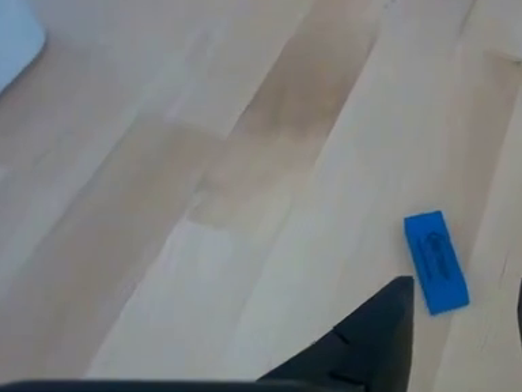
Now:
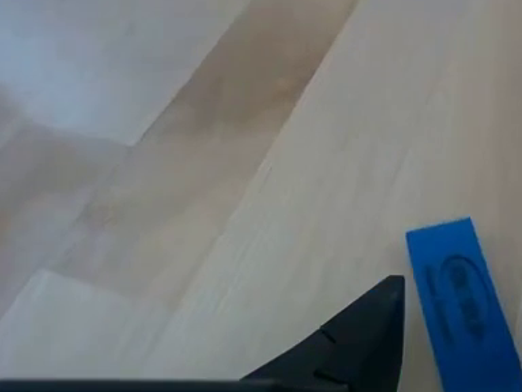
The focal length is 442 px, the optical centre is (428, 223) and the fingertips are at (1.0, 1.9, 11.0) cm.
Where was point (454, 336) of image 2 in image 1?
[433, 276]
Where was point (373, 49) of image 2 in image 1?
[386, 85]
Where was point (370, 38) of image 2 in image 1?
[384, 75]
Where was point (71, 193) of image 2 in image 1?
[189, 169]
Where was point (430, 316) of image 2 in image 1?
[419, 264]
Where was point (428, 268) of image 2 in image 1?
[418, 239]
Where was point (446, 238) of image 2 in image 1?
[427, 223]
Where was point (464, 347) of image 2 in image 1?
[438, 282]
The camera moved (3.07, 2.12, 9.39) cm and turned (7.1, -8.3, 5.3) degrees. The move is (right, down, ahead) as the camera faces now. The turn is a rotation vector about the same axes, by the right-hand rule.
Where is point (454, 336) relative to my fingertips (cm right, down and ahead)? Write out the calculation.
Match in image 1: (433, 276)
Lens distortion: small
With the camera's turn undone = (433, 276) rotated by (-7.1, 8.3, -5.3) degrees = (506, 330)
Shift in x = 506 - 454 = 52 px
Pixels from centre = 506 - 428 = 78 px
Depth = (focal length × move right - pixels from centre × move ahead) / shift = (442 × 3.07 - 78 × 9.39) / 52 = (1356.94 - 732.42) / 52 = 624.52 / 52 = 12.0 cm
Right of the camera = (x - centre x) × depth / focal length = (454 - 428) × 12.0 / 442 = 0.7 cm
Down from the camera = (y - centre y) × depth / focal length = (336 - 223) × 12.0 / 442 = 3.1 cm
Offset = (right, down, depth) - fingertips = (0.7, 3.1, 12.0) - (1.0, 1.9, 11.0) = (-0.3, 1.2, 1.0) cm
Between the fingers? maybe
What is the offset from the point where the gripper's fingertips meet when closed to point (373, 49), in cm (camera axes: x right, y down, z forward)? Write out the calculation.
Match in image 1: (386, 85)
Lens distortion: small
With the camera's turn undone = (386, 85) rotated by (-7.1, 8.3, -5.3) degrees = (441, 145)
Shift in y = 145 - 49 = 96 px
Pixels from centre = 145 - 223 = -78 px
Depth = (focal length × move down - pixels from centre × move ahead) / shift = (442 × 2.12 - (-78) × 9.39) / 96 = (937.04 - (-732.42)) / 96 = 1669.46 / 96 = 17.4 cm
Right of the camera = (x - centre x) × depth / focal length = (373 - 428) × 17.4 / 442 = -2.2 cm
Down from the camera = (y - centre y) × depth / focal length = (49 - 223) × 17.4 / 442 = -6.8 cm
Offset = (right, down, depth) - fingertips = (-2.2, -6.8, 17.4) - (1.0, 1.9, 11.0) = (-3.2, -8.7, 6.4) cm
Between the fingers? no
